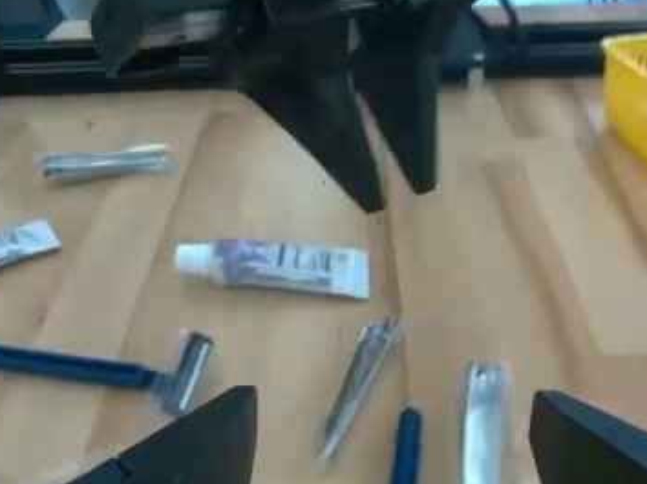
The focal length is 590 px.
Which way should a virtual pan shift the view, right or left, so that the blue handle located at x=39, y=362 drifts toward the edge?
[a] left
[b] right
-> b
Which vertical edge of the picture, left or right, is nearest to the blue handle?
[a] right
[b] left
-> b
